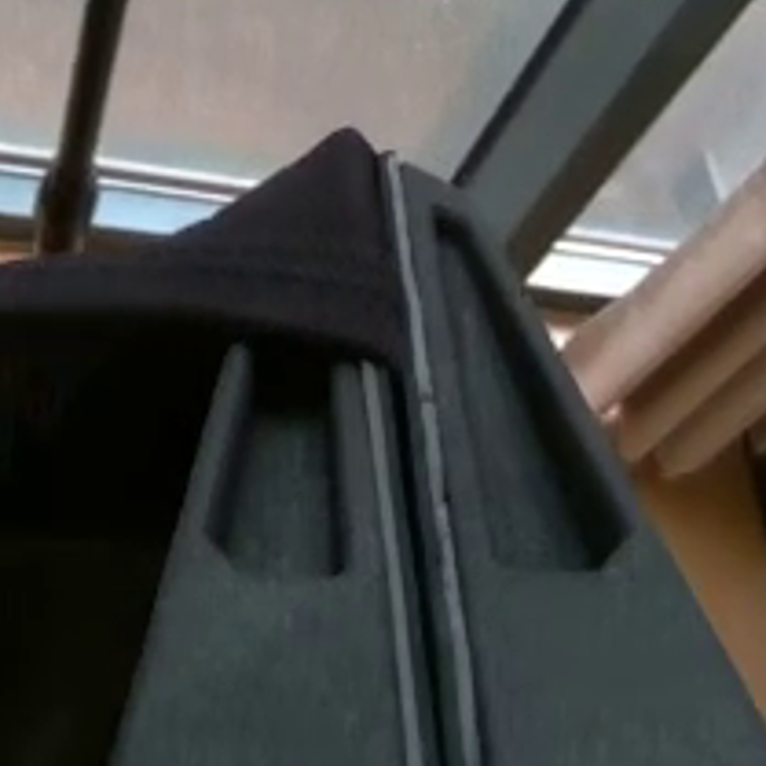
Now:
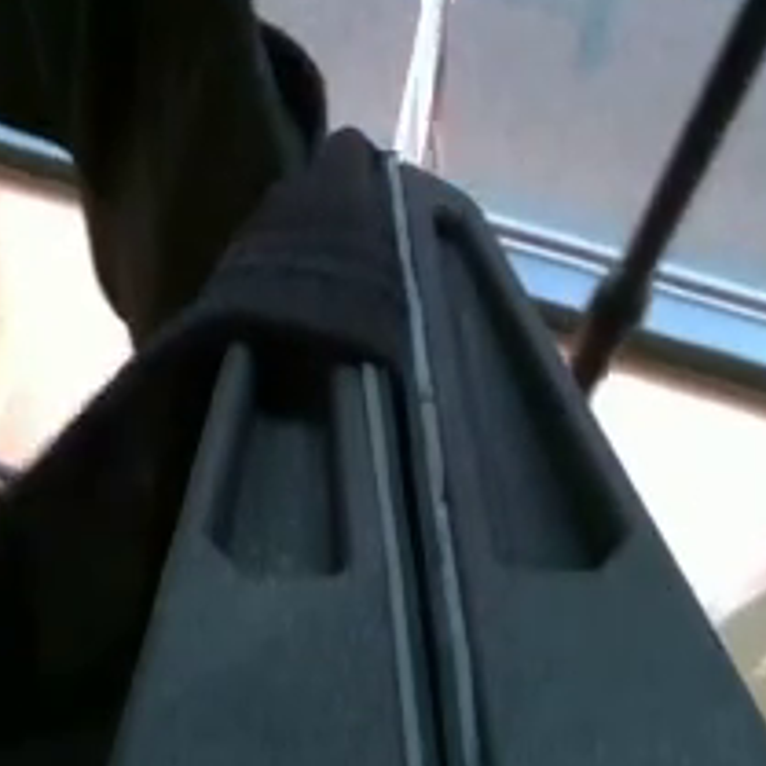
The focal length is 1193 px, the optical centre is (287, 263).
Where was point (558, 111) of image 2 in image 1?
[30, 27]
